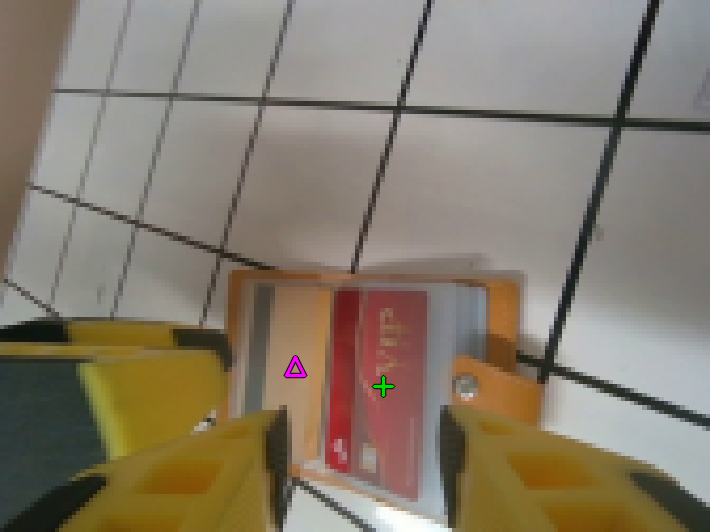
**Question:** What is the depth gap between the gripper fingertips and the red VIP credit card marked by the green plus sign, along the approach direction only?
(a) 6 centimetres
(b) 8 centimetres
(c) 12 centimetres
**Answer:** b

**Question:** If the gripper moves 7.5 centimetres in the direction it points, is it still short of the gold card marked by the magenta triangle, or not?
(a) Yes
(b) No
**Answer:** a

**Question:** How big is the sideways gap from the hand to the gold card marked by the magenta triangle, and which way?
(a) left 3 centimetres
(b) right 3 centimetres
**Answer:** a

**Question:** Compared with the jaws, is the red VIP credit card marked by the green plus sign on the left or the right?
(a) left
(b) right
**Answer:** b

